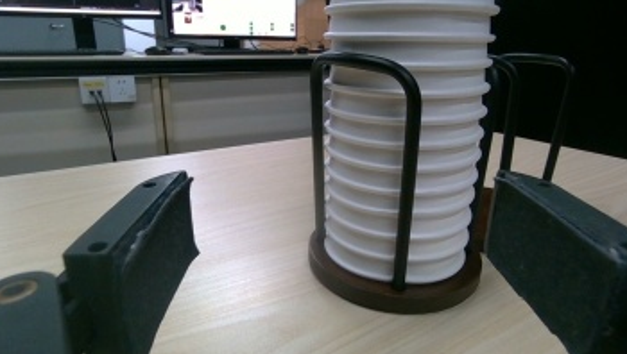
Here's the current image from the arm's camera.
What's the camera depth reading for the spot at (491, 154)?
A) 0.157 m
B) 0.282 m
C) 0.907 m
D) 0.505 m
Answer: D
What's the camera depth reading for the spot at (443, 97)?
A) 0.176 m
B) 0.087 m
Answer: A
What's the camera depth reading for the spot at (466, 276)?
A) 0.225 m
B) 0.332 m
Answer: A
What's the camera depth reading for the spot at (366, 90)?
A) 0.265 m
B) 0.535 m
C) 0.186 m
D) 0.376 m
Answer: C
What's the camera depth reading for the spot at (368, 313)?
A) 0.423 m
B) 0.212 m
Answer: B
